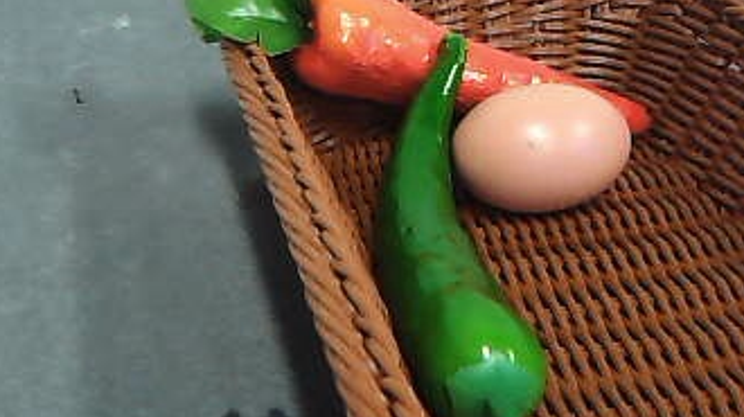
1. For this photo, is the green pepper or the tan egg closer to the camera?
The green pepper.
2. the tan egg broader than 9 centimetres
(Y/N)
N.
